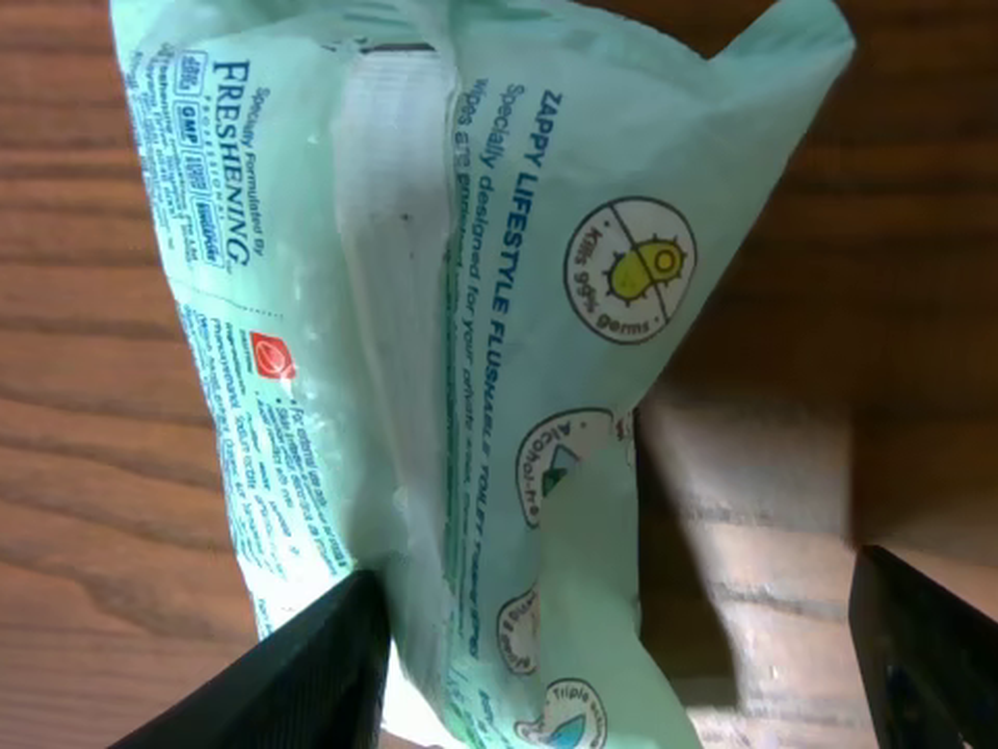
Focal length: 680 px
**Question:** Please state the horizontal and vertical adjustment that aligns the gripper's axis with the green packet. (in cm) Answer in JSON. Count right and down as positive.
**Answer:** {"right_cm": -1.4, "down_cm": -6.1}

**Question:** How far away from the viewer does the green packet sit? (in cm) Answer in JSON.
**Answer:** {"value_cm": 6.8}

